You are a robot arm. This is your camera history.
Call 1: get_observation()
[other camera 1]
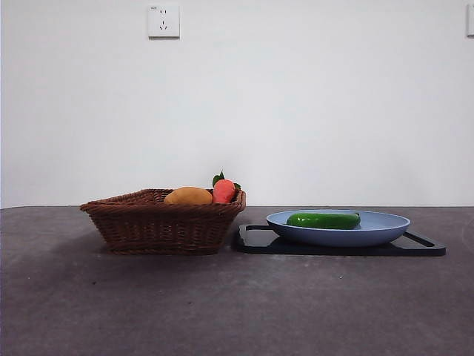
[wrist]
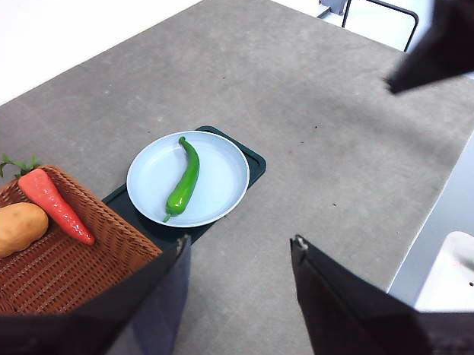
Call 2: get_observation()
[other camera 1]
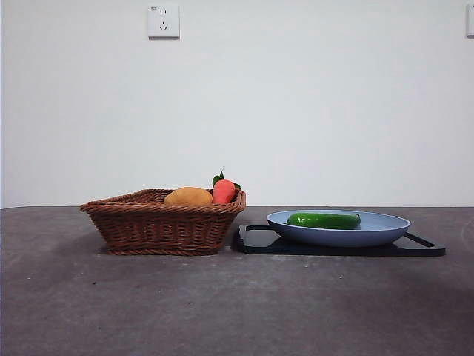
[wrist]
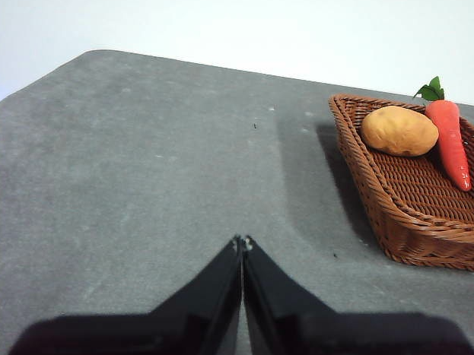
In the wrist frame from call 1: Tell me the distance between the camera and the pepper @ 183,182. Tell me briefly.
About 22.5 in from the camera.

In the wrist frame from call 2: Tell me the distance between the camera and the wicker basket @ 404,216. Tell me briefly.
The camera is 10.2 in from the wicker basket @ 404,216.

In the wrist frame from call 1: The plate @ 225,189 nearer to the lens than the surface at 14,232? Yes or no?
No

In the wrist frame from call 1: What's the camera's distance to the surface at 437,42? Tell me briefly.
That's 7.9 in.

